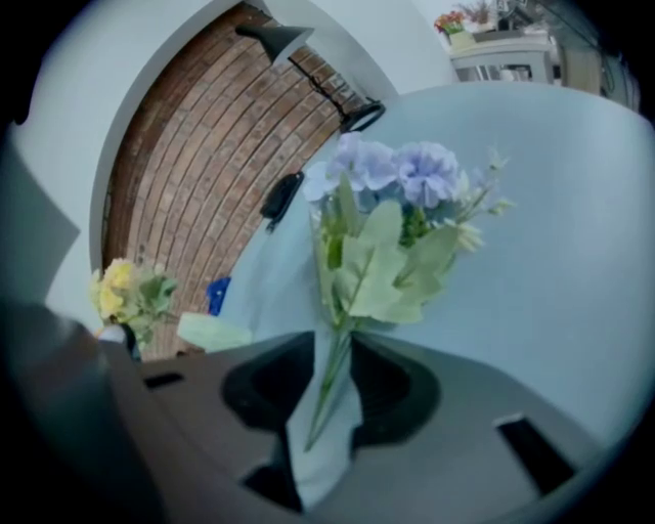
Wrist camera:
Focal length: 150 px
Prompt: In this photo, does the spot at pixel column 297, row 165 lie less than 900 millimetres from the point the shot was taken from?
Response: Yep

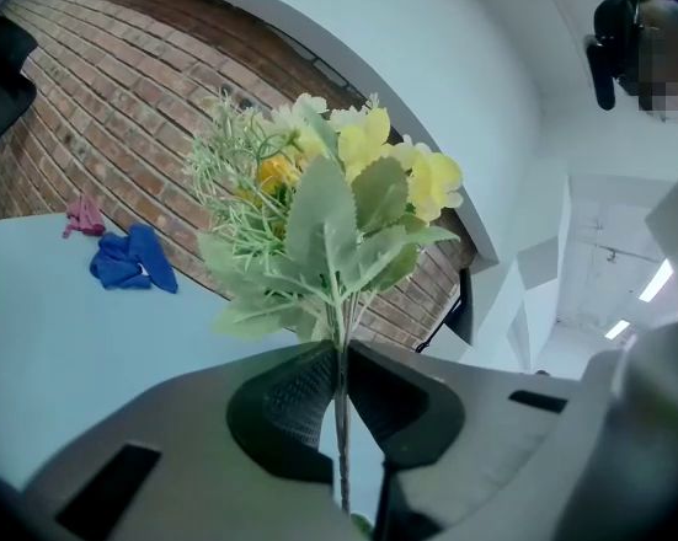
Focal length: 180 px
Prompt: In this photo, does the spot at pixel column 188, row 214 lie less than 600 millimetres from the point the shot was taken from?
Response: Yep

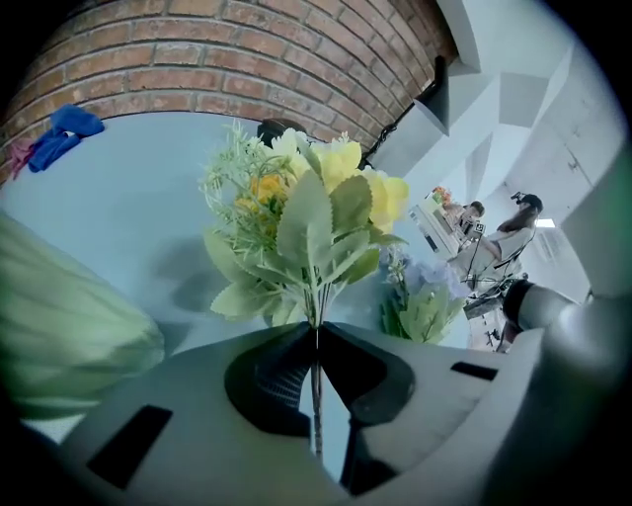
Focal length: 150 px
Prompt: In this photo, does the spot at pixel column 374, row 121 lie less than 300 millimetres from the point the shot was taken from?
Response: Nope

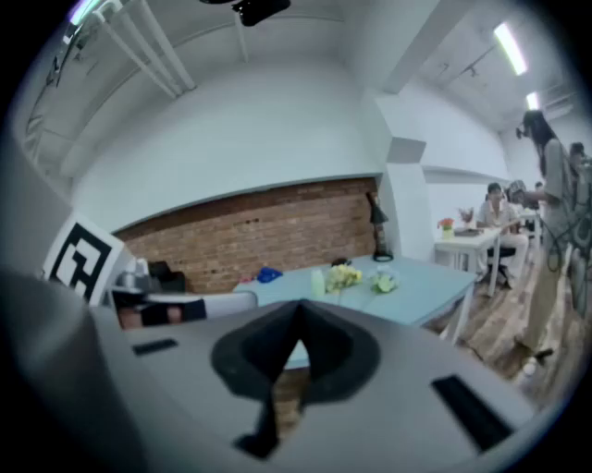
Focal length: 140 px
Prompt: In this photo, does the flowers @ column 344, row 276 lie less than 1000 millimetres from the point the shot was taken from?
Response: Yep

